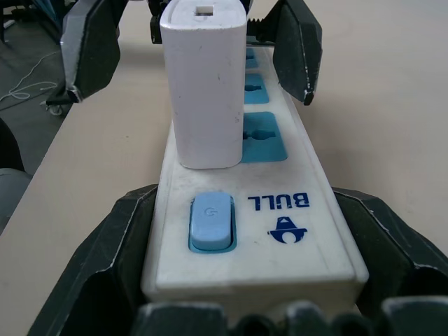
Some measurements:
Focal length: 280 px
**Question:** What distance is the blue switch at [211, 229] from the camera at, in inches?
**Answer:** about 2.8 in

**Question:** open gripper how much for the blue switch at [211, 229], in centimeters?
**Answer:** about 1.0 cm

